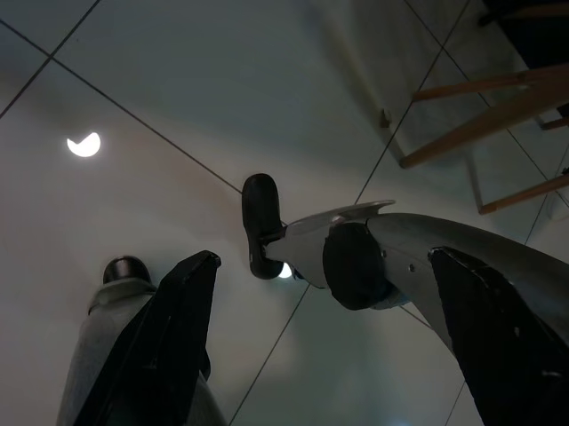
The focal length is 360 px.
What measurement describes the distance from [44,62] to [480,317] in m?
0.648

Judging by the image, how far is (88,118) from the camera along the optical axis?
0.545 m

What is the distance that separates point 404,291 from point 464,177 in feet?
2.458

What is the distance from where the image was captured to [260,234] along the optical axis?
632 mm

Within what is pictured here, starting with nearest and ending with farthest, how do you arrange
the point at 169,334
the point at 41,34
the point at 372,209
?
the point at 169,334 < the point at 372,209 < the point at 41,34

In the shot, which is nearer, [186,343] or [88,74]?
[186,343]

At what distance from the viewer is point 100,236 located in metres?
0.565

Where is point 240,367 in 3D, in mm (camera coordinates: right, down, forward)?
(-88, 290, 674)

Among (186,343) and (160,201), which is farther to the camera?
(160,201)

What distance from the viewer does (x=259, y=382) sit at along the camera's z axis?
0.666 meters

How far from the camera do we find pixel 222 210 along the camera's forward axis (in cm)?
63.9

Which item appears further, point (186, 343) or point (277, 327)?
point (277, 327)

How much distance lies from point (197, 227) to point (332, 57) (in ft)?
1.386

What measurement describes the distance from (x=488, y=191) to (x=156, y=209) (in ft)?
2.730

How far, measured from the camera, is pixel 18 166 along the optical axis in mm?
517

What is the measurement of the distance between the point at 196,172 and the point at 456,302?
21.97 inches

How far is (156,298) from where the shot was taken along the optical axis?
8.3cm

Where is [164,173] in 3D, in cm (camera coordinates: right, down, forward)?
(-20.0, -6.3, 59.3)

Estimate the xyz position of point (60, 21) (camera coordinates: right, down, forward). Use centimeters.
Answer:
(-33.3, -27.9, 52.8)

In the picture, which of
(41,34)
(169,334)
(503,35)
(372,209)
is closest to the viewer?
(169,334)

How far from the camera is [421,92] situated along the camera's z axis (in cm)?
83.7

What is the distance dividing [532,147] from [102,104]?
1082 millimetres

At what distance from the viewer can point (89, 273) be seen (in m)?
0.564
